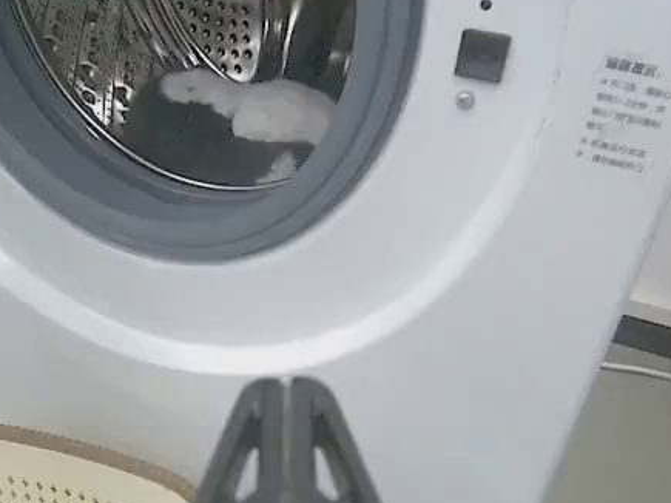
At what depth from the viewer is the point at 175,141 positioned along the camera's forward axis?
61.5 centimetres

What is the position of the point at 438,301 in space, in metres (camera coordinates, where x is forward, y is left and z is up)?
(0.422, -0.055, -0.028)

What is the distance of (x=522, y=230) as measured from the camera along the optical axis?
386 millimetres

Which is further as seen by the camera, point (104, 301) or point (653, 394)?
point (653, 394)

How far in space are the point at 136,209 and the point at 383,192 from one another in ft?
0.63

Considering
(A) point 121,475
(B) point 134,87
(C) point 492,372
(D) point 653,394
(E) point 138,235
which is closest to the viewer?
(C) point 492,372

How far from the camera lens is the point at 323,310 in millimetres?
477

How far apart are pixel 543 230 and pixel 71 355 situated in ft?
1.21

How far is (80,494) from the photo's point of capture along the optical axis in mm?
580

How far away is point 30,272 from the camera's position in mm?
567

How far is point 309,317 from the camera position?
1.588ft

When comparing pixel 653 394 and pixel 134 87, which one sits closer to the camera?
pixel 134 87

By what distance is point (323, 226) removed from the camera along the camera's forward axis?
1.494 feet

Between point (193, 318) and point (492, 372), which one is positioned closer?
point (492, 372)

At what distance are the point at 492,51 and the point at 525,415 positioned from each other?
0.20 meters

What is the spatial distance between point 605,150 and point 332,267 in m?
0.17

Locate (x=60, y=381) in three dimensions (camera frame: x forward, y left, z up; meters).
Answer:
(0.592, 0.224, -0.105)

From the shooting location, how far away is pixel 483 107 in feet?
1.27

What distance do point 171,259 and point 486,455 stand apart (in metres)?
0.24

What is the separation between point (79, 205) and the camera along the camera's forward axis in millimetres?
522

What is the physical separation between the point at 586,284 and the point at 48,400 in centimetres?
44.1

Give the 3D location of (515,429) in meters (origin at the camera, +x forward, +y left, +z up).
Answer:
(0.443, -0.105, -0.104)

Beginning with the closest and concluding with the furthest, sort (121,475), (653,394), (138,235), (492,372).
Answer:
(492,372), (138,235), (121,475), (653,394)
